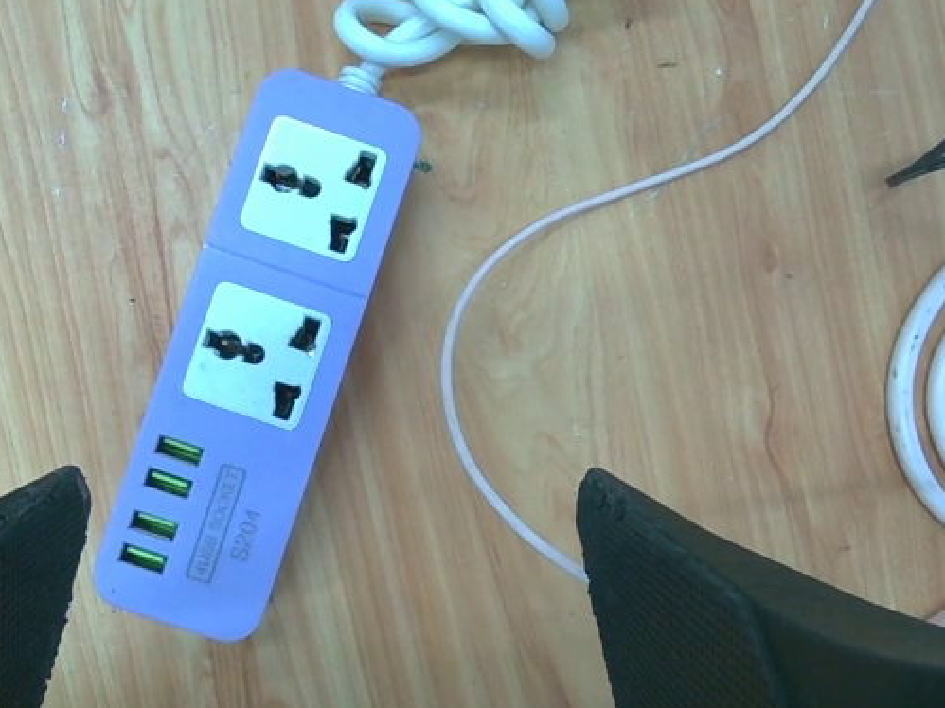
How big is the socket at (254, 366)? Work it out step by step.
True size ≈ 15.7 cm
Endpoints: (167, 624), (349, 90)
Apparent size = √((349 - 167)² + (624 - 90)²) = 564 px
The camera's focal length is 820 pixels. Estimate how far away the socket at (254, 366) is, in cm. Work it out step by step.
Depth = focal length · true size / apparent size = 820 · 15.7 / 564 = 22.8 cm
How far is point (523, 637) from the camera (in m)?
0.26
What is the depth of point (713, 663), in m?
0.09
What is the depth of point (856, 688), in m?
0.07
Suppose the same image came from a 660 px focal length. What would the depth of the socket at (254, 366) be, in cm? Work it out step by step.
Depth = focal length · true size / apparent size = 660 · 15.7 / 564 = 18.4 cm
